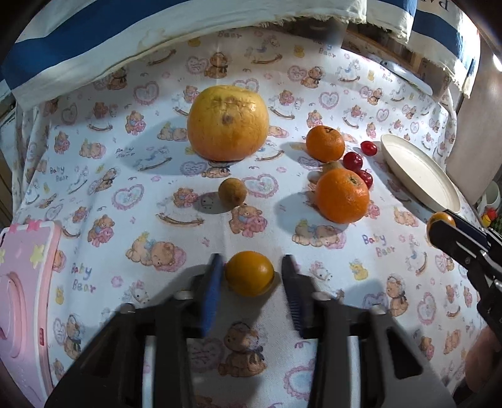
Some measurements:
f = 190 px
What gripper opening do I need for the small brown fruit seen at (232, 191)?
23 millimetres
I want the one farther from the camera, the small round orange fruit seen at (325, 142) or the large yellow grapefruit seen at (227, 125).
the small round orange fruit
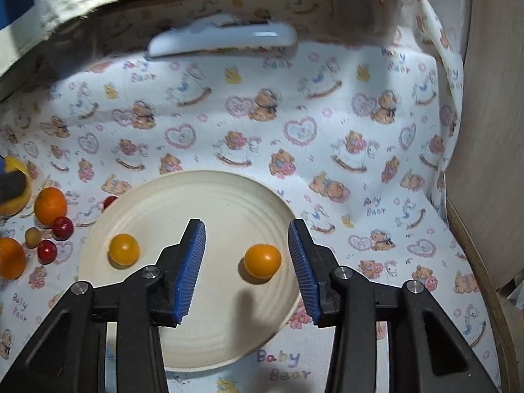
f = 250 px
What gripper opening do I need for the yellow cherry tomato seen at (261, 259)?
28 millimetres
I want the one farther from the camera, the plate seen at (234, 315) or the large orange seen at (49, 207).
the large orange
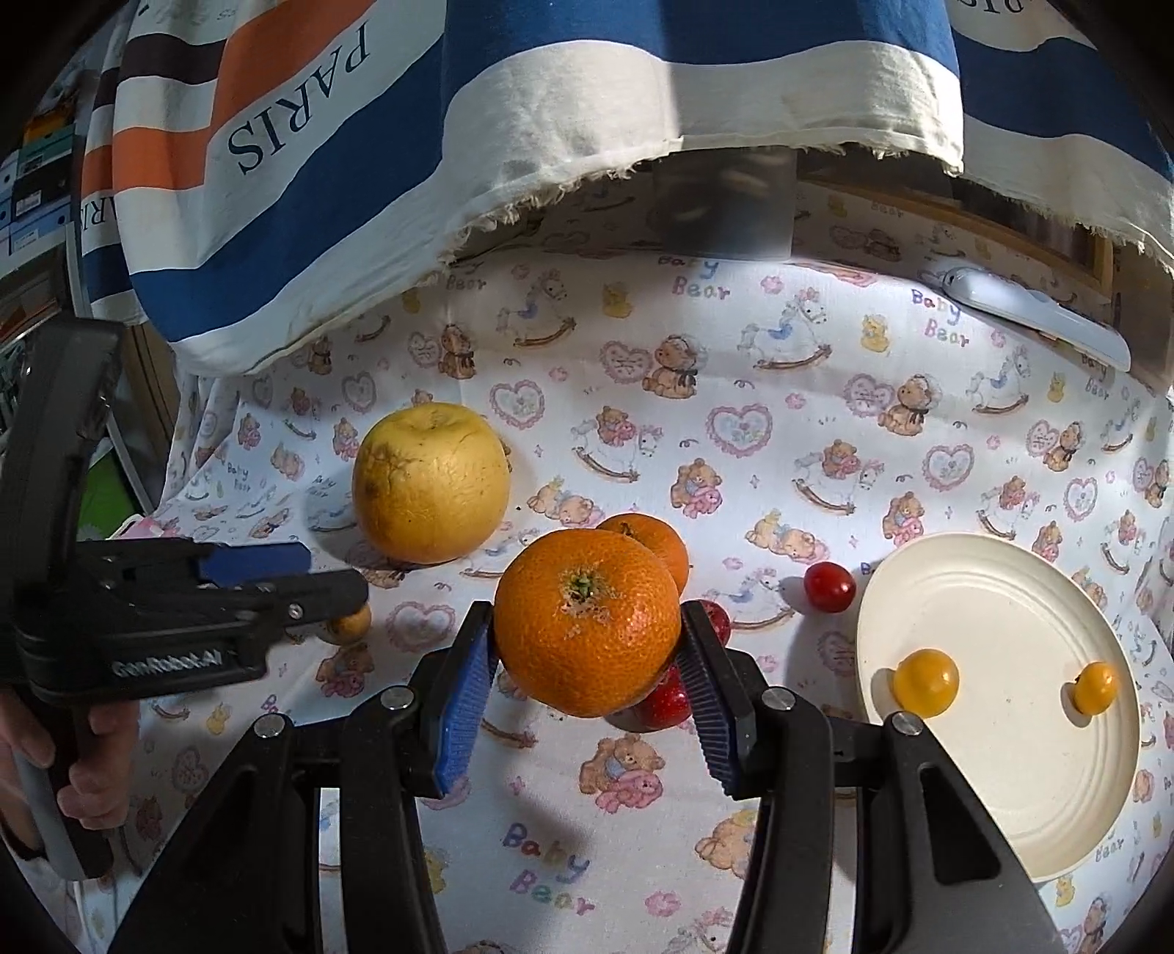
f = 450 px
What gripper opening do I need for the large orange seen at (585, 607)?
45 millimetres
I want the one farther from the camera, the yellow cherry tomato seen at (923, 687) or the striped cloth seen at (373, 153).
the striped cloth
